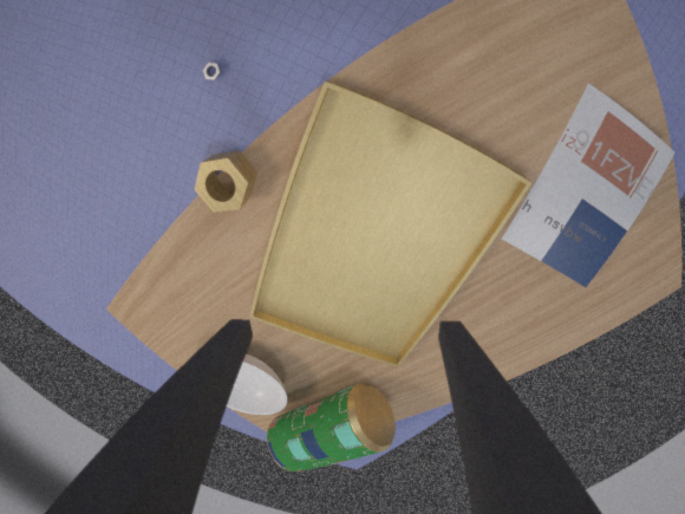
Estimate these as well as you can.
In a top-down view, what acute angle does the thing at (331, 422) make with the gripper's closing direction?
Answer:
39 degrees
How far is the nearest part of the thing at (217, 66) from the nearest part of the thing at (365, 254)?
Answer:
2.4 in
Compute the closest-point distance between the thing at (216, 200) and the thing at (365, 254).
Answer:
0.8 in
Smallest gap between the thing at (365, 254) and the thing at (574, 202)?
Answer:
0.3 in
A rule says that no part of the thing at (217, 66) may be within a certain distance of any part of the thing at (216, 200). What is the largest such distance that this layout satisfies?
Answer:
1.8 in
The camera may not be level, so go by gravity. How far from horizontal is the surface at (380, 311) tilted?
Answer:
0 degrees
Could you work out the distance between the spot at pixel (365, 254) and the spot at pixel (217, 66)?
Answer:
5.8 in
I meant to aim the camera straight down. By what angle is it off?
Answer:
34 degrees
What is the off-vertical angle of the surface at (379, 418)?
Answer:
0 degrees
